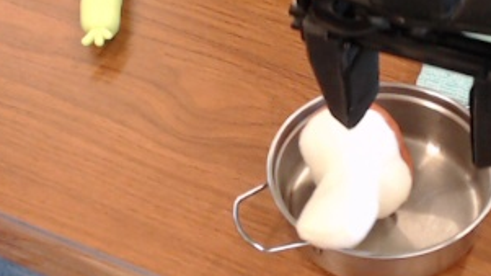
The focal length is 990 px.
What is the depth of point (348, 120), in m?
0.37
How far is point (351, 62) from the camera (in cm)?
36.0
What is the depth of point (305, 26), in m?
0.35
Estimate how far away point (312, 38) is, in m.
0.35
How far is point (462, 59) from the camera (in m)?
0.33
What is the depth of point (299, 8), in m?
0.36
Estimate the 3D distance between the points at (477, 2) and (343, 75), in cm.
5.9
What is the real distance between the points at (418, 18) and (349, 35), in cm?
3.8
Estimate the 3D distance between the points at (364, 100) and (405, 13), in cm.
6.7
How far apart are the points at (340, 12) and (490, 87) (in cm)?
6.1
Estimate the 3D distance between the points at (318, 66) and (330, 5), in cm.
2.4
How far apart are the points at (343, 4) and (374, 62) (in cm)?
3.9
